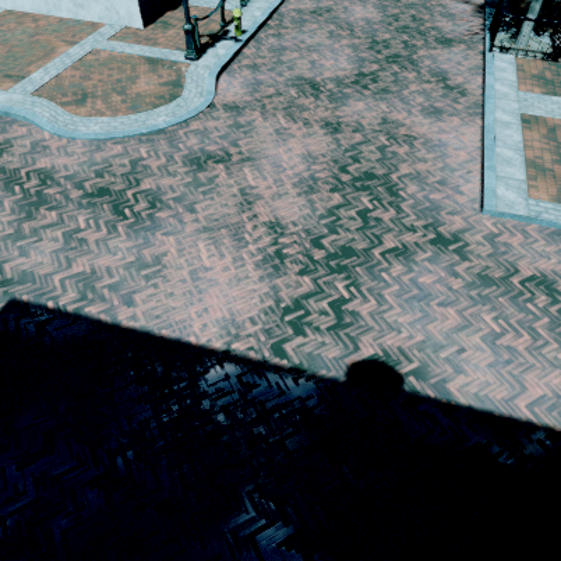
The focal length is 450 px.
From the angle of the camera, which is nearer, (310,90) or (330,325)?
(330,325)

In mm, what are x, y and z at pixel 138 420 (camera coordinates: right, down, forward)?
(-1909, 1909, 6000)

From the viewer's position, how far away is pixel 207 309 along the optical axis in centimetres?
733

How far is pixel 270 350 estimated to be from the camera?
677 centimetres

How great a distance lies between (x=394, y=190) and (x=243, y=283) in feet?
13.4

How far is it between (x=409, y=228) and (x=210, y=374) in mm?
4837

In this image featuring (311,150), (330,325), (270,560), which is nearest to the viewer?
(270,560)

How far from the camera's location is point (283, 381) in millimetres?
6405

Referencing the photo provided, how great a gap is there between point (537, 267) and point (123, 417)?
24.3 feet

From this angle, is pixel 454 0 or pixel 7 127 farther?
pixel 454 0

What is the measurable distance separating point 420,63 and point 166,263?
1065 centimetres

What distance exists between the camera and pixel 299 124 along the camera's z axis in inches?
447

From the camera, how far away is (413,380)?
6.42 meters

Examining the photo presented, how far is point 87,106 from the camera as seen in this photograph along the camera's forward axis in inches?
463

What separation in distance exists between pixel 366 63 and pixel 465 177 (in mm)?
6004

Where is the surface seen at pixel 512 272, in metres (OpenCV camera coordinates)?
(4.19, -0.12, 7.92)

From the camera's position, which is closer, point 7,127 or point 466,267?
point 466,267

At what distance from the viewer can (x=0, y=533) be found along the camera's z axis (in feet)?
16.6

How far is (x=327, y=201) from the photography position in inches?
365

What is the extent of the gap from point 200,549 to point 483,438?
12.7ft

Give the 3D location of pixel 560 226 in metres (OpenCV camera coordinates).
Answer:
(5.53, -1.04, 8.71)

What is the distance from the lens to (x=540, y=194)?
930 cm

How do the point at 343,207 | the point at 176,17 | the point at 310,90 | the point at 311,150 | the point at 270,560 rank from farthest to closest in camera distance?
the point at 176,17, the point at 310,90, the point at 311,150, the point at 343,207, the point at 270,560
